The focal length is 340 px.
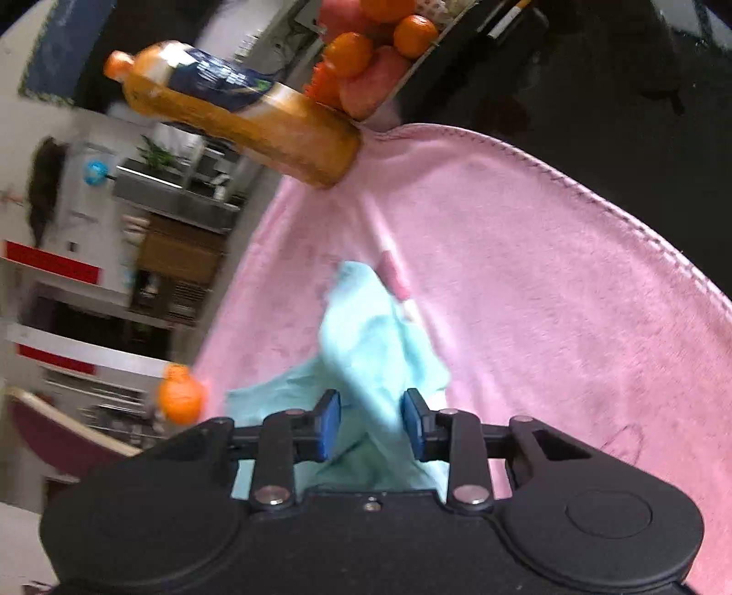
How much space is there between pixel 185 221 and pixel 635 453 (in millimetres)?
2498

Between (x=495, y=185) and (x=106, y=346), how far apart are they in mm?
4322

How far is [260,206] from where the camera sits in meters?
1.873

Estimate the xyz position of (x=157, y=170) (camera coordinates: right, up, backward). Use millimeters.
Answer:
(-1429, 962, -1775)

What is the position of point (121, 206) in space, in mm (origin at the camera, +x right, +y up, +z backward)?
(-1830, 800, -1885)

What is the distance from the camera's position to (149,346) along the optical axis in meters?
3.487

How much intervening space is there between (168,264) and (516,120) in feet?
7.878

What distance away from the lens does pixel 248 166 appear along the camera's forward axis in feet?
6.738

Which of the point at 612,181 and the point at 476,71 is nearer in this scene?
the point at 612,181

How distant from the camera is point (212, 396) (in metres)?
0.539

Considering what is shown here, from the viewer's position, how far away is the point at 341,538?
0.046 metres

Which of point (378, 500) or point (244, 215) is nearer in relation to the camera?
point (378, 500)

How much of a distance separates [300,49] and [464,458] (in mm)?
2357

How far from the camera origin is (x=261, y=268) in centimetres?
46.7

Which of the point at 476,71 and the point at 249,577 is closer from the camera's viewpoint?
the point at 249,577

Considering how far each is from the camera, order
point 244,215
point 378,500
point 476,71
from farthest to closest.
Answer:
point 244,215
point 476,71
point 378,500

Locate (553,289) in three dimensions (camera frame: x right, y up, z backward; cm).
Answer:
(9.0, 1.4, -15.3)

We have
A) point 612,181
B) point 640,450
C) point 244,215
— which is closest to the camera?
point 640,450

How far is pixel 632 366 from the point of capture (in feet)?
0.377

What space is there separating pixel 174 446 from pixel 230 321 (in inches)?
19.40

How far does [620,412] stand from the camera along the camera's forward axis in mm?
114

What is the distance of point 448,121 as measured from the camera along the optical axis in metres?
0.238

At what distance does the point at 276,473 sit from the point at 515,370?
0.440ft
